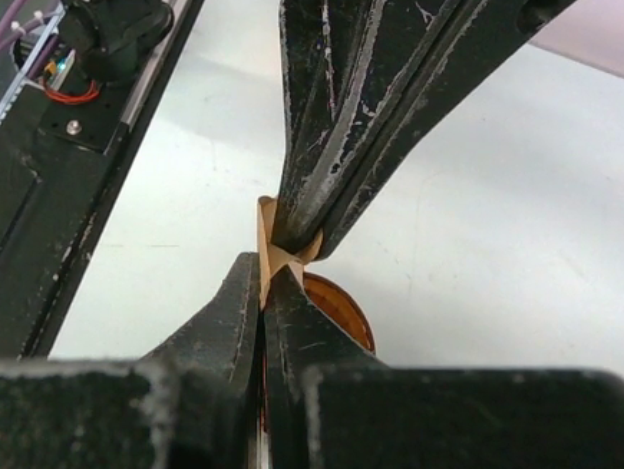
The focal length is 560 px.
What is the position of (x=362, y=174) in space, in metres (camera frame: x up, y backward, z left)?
(0.014, -0.134, -0.012)

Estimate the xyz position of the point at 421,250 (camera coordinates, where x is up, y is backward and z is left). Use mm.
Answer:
(-16, -600, -113)

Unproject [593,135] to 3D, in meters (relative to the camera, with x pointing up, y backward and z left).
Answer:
(0.124, -0.718, -0.349)

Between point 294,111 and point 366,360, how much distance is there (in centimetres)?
8.2

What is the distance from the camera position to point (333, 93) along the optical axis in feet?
0.432

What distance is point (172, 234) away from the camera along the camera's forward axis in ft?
1.772

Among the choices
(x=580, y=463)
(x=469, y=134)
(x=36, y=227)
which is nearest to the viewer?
(x=580, y=463)

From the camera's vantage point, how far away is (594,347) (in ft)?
2.008

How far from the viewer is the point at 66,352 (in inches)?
18.94

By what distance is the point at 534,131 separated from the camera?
696 millimetres

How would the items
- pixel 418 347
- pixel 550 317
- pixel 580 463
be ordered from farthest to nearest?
pixel 550 317 > pixel 418 347 > pixel 580 463

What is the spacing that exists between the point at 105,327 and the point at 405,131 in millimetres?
436

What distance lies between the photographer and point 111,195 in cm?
53.9

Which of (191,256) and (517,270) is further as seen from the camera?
(517,270)

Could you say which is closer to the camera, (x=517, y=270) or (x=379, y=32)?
(x=379, y=32)

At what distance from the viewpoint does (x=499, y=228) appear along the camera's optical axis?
2.081 ft

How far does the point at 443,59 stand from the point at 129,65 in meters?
0.497

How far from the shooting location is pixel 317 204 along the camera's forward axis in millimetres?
138

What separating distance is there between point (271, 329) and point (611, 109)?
0.776 m

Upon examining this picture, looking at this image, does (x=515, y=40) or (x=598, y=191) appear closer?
(x=515, y=40)

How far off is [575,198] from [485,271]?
0.162m

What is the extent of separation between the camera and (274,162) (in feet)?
1.947

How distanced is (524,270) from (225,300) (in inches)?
22.48
